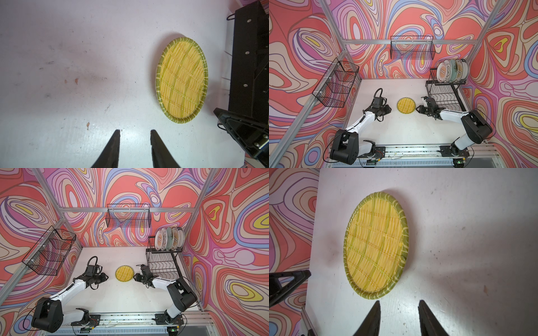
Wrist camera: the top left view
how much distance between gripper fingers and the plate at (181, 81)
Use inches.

7.0 inches

